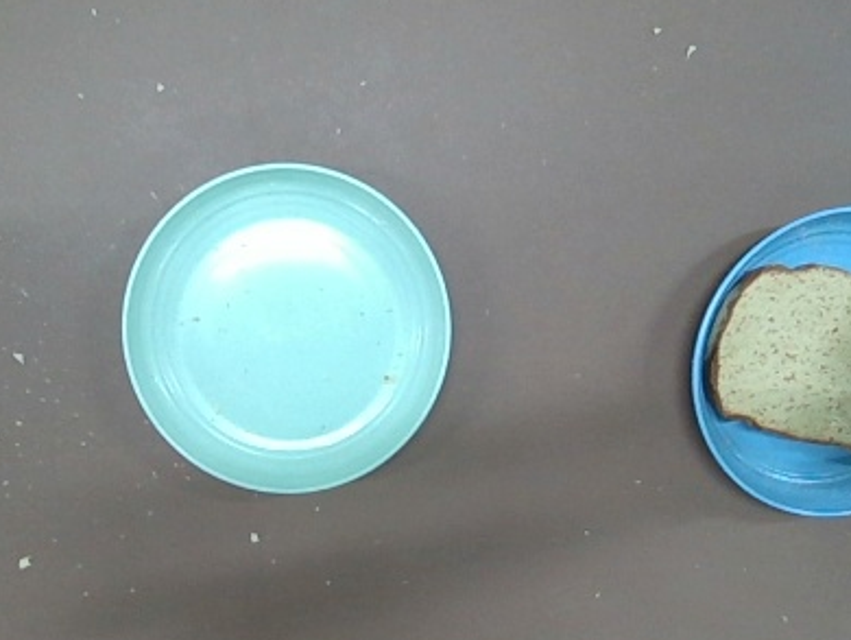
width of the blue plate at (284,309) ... 19.8 centimeters
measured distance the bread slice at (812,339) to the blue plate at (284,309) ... 33.5 centimeters
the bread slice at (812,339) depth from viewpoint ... 53.3 centimeters
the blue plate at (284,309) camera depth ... 52.6 centimeters
